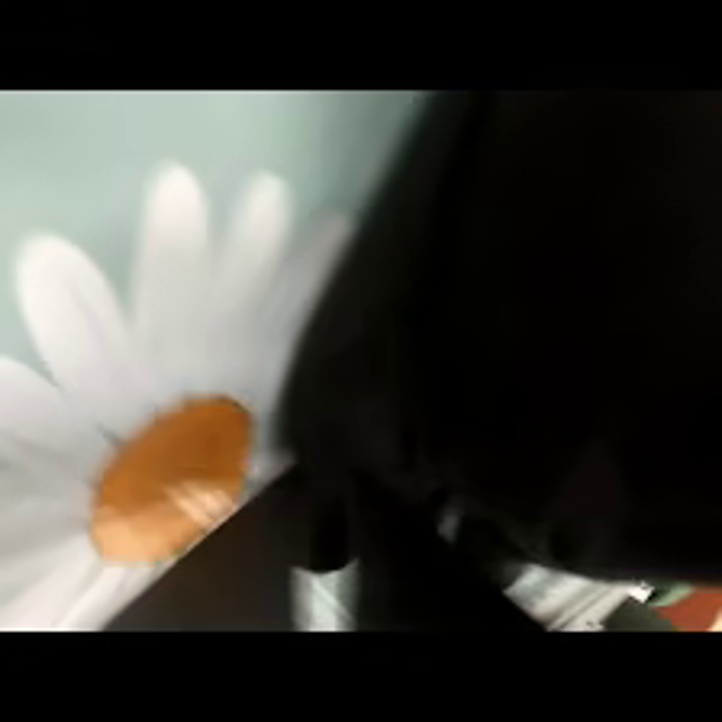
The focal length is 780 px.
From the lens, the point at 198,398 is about 5.3 inches away.
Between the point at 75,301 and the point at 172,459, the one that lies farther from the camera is the point at 172,459.
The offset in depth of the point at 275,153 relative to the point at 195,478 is -1.1 inches.
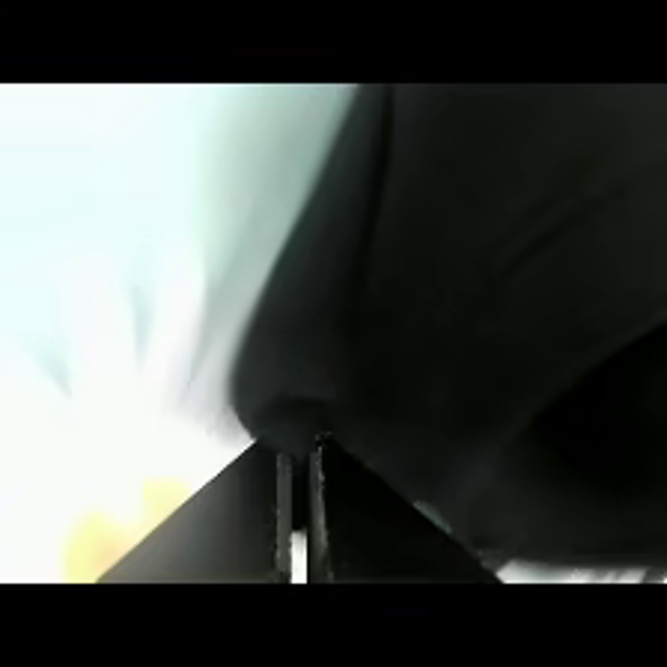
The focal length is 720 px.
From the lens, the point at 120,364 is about 6.2 inches away.
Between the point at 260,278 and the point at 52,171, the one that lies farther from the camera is the point at 260,278.
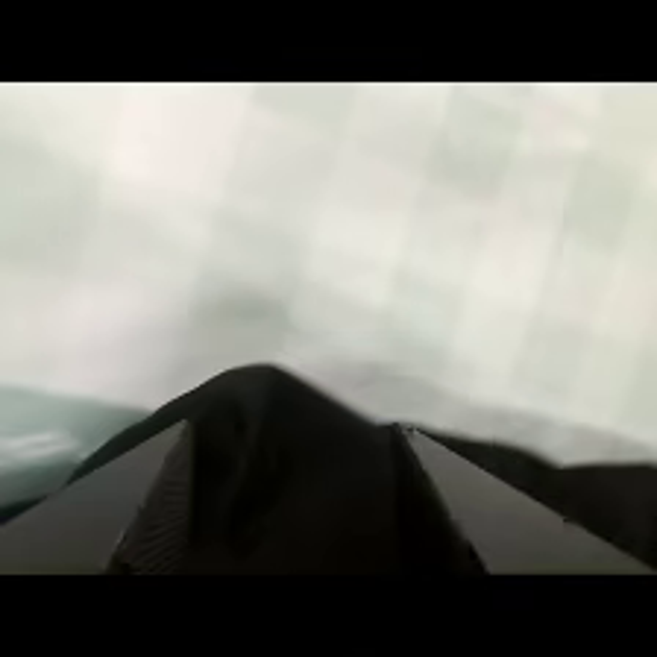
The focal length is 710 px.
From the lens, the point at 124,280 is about 9.3 inches away.
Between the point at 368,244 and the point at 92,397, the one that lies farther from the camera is the point at 368,244.
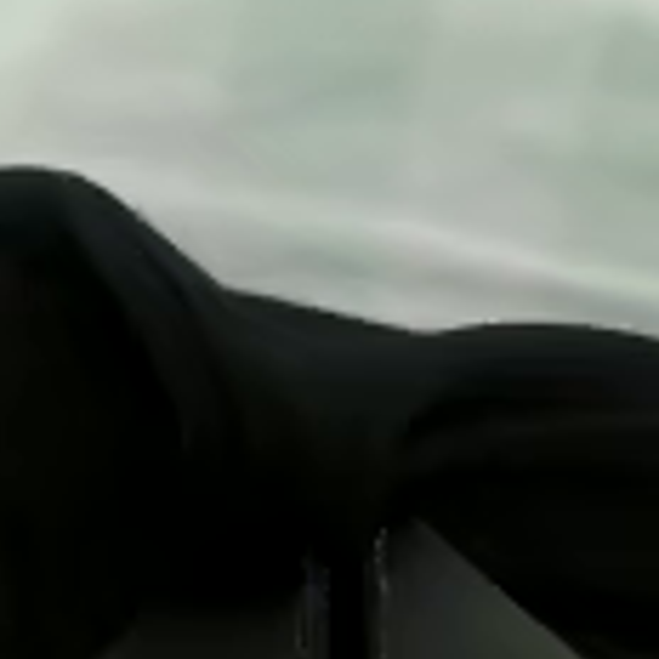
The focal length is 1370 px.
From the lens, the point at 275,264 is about 10.6 inches away.
